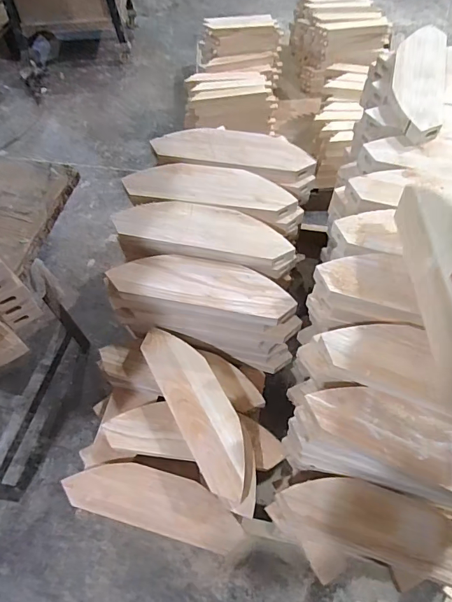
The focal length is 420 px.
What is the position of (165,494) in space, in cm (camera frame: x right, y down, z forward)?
(-10.0, 32.2, 69.7)

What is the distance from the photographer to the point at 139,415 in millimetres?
757

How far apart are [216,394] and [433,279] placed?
38.5cm

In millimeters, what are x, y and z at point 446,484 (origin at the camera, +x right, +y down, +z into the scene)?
(267, 222, 506)

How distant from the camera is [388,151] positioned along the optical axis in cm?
74.5

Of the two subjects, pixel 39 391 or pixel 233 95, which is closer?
pixel 39 391

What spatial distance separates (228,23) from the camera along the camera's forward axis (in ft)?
5.299

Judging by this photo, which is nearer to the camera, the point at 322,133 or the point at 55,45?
the point at 322,133

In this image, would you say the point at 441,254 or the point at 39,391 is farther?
the point at 39,391

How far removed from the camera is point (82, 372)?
1.313 meters

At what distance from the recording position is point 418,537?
630 mm

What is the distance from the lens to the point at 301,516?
64.5 cm

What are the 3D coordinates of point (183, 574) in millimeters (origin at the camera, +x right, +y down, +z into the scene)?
(-104, 666, 1017)

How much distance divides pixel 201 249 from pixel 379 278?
29.9 centimetres

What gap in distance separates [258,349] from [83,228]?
106.2 cm

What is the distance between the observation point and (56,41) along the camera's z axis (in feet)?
7.454

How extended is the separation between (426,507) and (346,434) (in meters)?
0.223

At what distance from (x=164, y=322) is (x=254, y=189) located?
0.985 ft

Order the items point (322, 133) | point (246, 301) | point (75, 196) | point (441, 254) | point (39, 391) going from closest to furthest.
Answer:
point (441, 254) → point (246, 301) → point (39, 391) → point (322, 133) → point (75, 196)

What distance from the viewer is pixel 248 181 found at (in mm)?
802

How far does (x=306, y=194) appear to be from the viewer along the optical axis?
858mm

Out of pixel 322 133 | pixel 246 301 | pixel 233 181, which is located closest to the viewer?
pixel 246 301

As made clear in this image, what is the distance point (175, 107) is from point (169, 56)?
17.20 inches
